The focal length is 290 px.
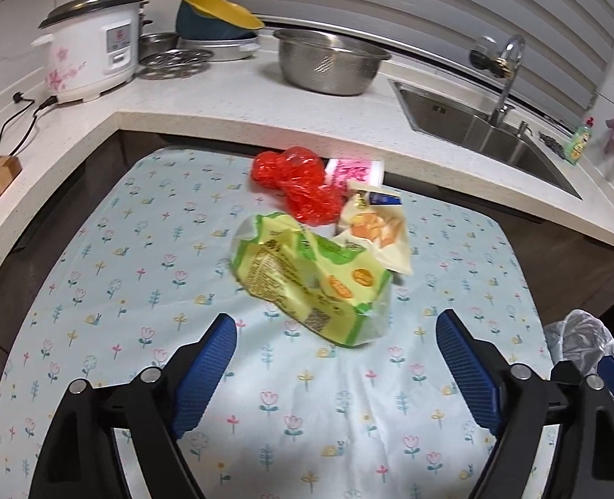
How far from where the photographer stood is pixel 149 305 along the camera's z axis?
275mm

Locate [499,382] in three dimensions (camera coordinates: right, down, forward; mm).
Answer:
(54, 40, 64)

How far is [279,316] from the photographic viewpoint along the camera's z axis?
0.292 meters

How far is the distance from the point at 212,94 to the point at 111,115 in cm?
20.1

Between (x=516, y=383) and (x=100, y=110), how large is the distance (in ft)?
2.114

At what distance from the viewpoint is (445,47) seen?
735mm

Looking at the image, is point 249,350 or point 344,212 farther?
point 344,212

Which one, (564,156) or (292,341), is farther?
(564,156)

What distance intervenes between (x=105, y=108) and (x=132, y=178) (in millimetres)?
181

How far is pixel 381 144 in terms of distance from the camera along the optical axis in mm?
433

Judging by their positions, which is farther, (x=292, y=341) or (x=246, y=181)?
(x=246, y=181)

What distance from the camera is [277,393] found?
9.39 inches

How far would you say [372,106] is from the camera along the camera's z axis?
0.556 m

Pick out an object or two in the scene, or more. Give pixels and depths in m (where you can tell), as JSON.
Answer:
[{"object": "red plastic bag", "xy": [298, 184], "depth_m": 0.358}, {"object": "crumpled green-and-yellow wrapper", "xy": [314, 281], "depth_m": 0.253}, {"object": "trash bin", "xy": [584, 342]}, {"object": "cream snack bag", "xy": [378, 229], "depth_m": 0.348}, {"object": "tipped pink-printed paper cup", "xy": [354, 173], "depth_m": 0.410}, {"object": "flowered tablecloth", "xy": [144, 286], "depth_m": 0.289}]

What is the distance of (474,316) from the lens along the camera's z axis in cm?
31.9

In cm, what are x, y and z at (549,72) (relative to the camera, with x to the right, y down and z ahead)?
(92.9, -68.6, 67.1)

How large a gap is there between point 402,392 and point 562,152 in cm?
113.9

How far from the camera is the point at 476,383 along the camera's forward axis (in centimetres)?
7.4
